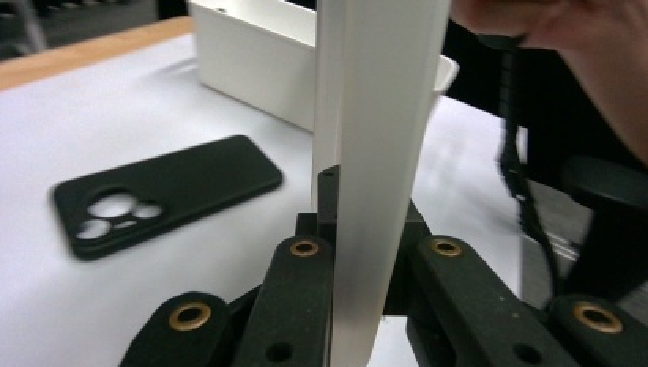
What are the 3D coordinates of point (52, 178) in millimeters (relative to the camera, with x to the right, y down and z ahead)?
(-212, -4, 265)

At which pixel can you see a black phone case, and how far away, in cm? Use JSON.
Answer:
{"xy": [161, 196], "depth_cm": 25.9}

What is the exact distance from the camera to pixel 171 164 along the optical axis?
286 millimetres

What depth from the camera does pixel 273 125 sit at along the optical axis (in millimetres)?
377

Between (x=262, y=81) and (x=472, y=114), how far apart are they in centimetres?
30.4

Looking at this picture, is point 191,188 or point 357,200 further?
point 191,188

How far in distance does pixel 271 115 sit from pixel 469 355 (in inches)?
14.25

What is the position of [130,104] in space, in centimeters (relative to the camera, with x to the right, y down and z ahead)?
(-20.4, -8.3, 35.7)

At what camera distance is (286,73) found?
344mm

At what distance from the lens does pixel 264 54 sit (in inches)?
13.46

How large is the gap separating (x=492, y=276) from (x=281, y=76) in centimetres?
31.8

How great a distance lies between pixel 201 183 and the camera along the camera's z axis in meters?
0.277

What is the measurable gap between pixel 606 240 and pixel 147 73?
577 millimetres

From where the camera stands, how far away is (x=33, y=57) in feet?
1.389

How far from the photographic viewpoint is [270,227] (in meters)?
0.271

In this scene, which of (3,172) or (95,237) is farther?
(3,172)

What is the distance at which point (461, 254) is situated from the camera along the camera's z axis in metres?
0.074

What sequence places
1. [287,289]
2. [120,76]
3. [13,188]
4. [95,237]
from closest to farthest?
[287,289] < [95,237] < [13,188] < [120,76]
